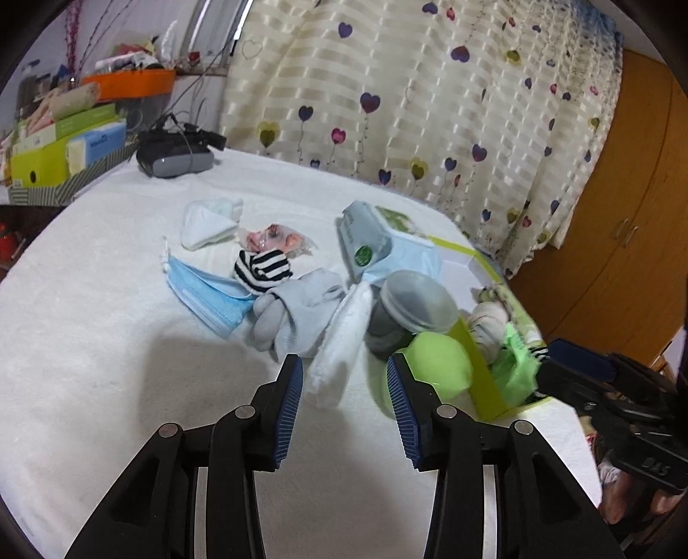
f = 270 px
From the viewpoint of this photo, the surface at 421,265 is twenty-six centimetres away.
From the surface at 421,265 to the surface at 198,101 it is seventy-nine centimetres.
The surface at 318,121 lies at roughly sixty-one centimetres from the camera.
The surface at 507,421 sits twenty-one centimetres from the camera.
Of the two, the surface at 198,101 and the surface at 302,292, the farther is the surface at 198,101.
Of the two, the surface at 558,285 and the surface at 296,82, the one nearest the camera is the surface at 296,82.
From the surface at 296,82 to the surface at 302,292 it is sixty-three centimetres.
